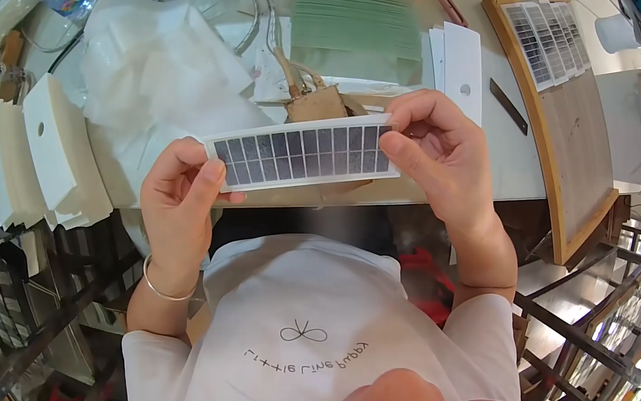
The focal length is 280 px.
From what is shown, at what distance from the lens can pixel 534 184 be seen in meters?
0.351

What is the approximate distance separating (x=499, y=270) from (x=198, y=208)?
1.116ft

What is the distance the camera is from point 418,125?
0.722ft

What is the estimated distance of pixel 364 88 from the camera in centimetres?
28.3

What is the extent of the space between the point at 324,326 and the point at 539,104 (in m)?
0.432

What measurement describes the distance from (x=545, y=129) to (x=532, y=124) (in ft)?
0.082

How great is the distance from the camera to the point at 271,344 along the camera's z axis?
0.253 metres

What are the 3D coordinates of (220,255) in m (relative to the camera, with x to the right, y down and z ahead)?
(-0.181, 0.100, 0.477)

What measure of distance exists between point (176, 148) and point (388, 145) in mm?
159

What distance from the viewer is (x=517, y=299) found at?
0.940 metres

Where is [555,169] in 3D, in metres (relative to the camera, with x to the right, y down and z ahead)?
(0.373, -0.047, 0.327)

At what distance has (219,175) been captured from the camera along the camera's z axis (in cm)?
19.7

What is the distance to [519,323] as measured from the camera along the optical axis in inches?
33.98

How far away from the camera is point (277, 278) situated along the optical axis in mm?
343

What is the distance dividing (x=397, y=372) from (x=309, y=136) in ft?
0.506

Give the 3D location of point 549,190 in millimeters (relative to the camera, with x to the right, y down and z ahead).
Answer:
(372, -14, 341)

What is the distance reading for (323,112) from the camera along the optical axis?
0.810 feet
